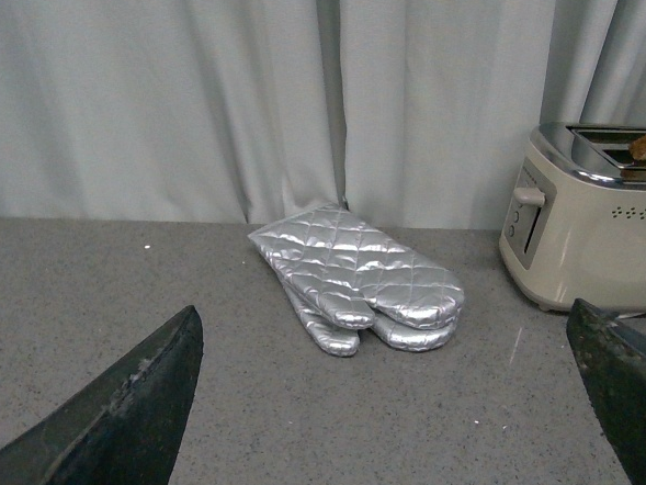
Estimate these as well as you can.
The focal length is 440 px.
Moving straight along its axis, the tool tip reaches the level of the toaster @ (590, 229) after 30.9 centimetres.
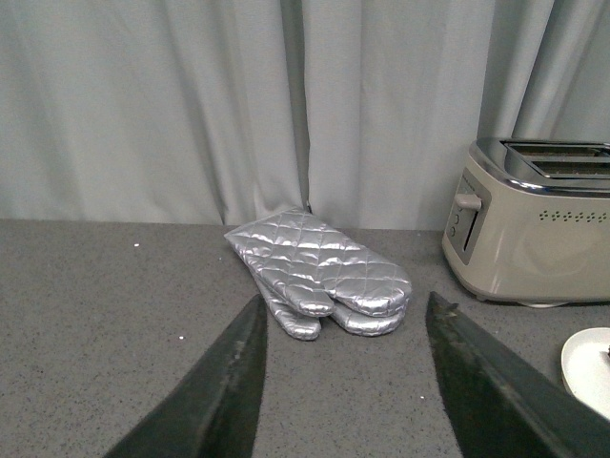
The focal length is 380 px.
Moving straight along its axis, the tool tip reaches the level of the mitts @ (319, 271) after 35.5 centimetres.
